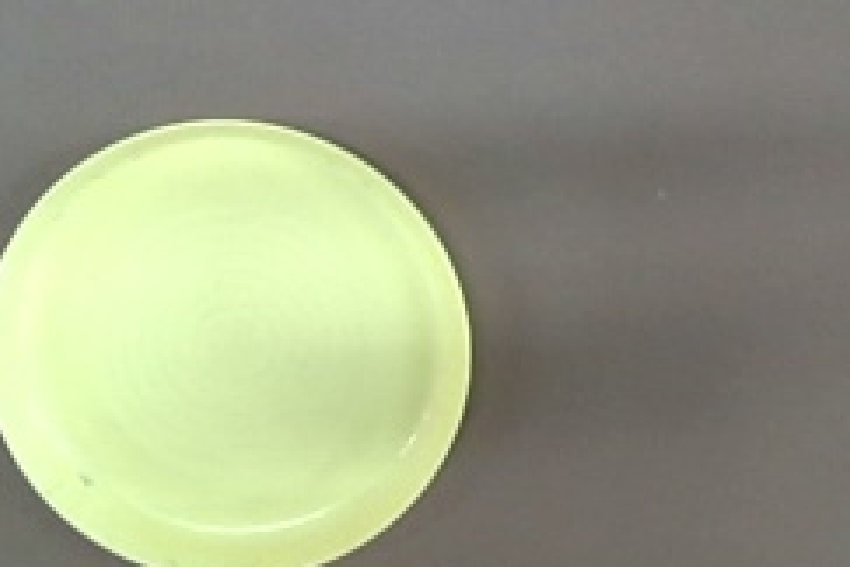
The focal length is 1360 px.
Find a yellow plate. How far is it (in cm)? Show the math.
Position in the image: (222, 309)
Edge pixels: (58, 182), (394, 519)
Size in pixels = √((394 − 58)² + (519 − 182)²) = 476 px
True size ≈ 18.4 cm
Distance = focal length × true size / size in pixels = 1360 × 18.4 / 476 = 52.6 cm
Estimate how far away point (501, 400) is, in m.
0.55
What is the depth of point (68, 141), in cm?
51.5
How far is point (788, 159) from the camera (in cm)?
53.3
